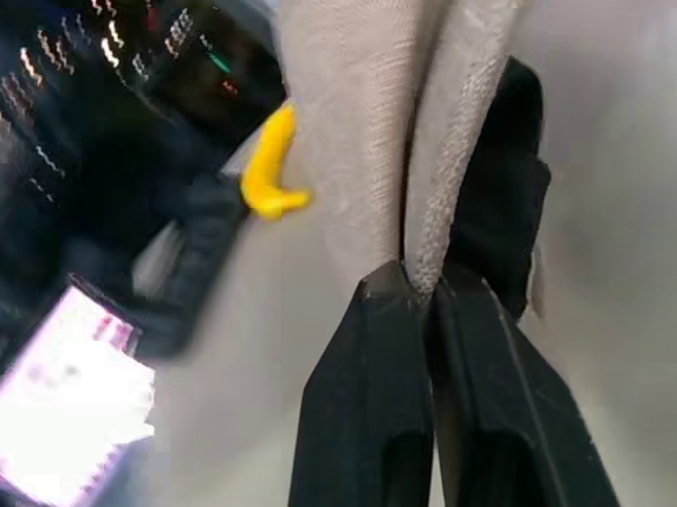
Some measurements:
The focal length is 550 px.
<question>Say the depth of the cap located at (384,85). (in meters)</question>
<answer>about 0.096 meters</answer>
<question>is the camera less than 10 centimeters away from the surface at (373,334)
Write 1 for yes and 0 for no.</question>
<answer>1</answer>
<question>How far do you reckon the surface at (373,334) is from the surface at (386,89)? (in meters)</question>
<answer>about 0.047 meters</answer>
